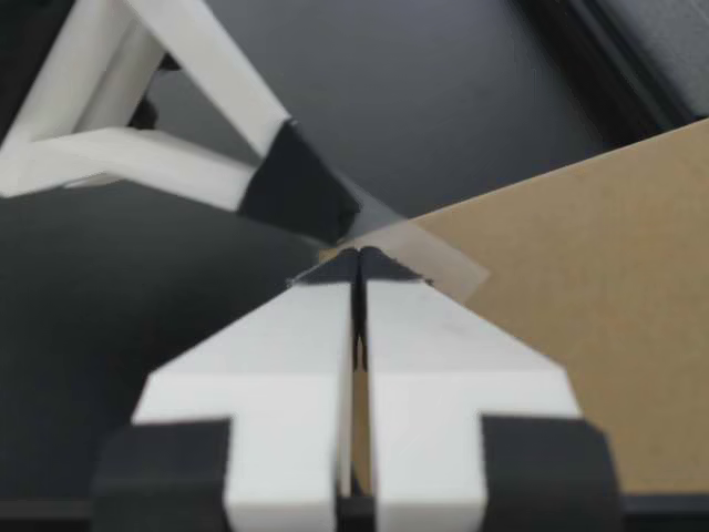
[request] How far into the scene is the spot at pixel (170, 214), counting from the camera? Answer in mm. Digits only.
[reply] 319
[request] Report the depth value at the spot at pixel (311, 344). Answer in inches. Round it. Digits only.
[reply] 3
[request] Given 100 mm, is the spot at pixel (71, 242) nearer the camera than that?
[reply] no
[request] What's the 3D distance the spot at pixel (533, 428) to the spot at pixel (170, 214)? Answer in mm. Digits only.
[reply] 279
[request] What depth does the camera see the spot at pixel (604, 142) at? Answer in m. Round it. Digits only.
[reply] 0.36
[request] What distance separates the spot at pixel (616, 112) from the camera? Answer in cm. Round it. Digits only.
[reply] 37
